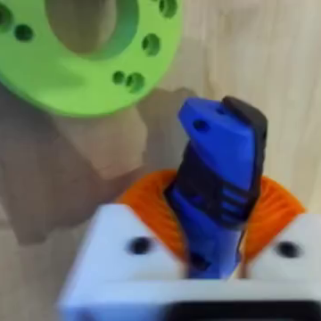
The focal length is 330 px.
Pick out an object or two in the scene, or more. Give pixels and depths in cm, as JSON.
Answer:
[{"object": "blue screwdriver", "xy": [219, 161], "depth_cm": 16.0}]

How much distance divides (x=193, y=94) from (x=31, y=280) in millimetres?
138

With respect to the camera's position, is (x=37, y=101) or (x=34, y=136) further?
(x=34, y=136)

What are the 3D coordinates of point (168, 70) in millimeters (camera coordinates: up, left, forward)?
(50, -5, 183)

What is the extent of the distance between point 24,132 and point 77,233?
6.8 cm

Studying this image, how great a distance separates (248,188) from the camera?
6.32 inches

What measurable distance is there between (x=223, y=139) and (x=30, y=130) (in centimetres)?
8.7

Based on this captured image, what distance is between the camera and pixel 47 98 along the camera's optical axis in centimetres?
13.3

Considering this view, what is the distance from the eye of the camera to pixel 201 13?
181 millimetres

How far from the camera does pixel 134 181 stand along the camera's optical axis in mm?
201

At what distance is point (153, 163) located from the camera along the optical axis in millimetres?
205

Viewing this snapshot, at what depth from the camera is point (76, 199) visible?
183 millimetres

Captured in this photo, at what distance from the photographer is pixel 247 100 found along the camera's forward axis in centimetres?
23.4

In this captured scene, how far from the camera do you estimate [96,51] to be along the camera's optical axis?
15.4 cm

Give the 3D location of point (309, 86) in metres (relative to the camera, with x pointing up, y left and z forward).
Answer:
(0.067, -0.134, 0.277)

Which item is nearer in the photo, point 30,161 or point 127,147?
point 30,161

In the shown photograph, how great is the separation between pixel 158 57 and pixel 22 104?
0.062 m

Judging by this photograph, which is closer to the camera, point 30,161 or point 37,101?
point 37,101
